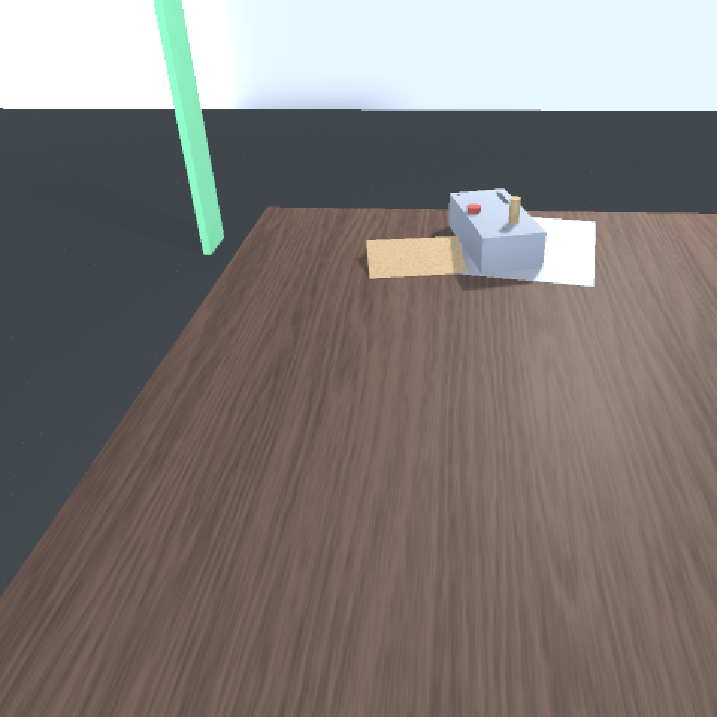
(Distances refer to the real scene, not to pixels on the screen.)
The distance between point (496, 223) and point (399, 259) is 165 millimeters.
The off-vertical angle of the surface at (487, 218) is 89 degrees.
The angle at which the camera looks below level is 34 degrees.
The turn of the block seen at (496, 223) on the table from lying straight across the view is 82 degrees.
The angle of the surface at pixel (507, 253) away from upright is 0 degrees.
